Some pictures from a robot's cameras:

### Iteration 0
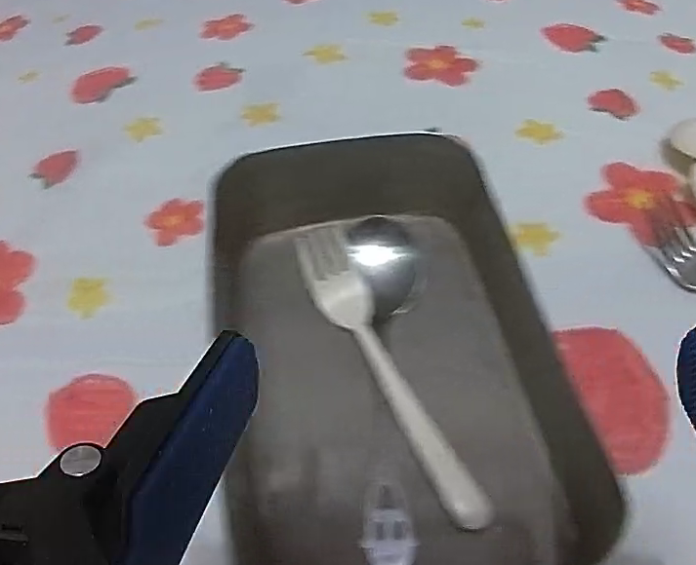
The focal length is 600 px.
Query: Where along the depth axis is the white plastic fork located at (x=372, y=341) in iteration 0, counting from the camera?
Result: 26.4 centimeters, roughly.

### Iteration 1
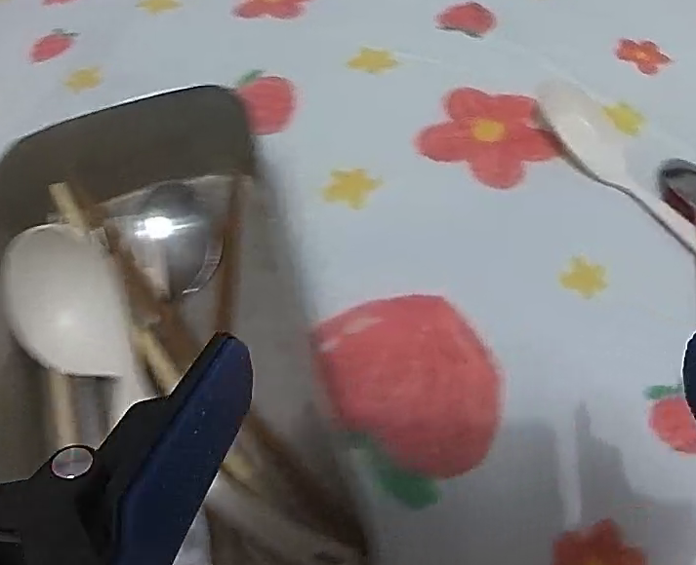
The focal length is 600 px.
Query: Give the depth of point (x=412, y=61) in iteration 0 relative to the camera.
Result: That's 42.0 centimeters.
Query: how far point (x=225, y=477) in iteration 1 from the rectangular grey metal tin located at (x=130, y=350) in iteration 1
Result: Somewhere around 5.7 centimeters.
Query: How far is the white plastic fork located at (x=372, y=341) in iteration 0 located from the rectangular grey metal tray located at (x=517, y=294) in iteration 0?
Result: I'd say 6.7 centimeters.
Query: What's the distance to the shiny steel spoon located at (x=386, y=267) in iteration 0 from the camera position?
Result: 27.4 centimeters, roughly.
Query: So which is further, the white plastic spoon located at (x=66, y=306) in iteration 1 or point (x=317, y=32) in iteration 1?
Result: That would be point (x=317, y=32) in iteration 1.
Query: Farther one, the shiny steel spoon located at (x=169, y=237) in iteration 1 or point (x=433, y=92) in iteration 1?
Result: point (x=433, y=92) in iteration 1
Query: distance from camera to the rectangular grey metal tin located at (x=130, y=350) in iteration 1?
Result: Close to 21.3 centimeters.
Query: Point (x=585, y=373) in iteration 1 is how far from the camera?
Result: Around 21.8 centimeters.
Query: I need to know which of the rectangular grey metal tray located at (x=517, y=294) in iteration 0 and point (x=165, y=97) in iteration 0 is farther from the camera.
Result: It's point (x=165, y=97) in iteration 0.
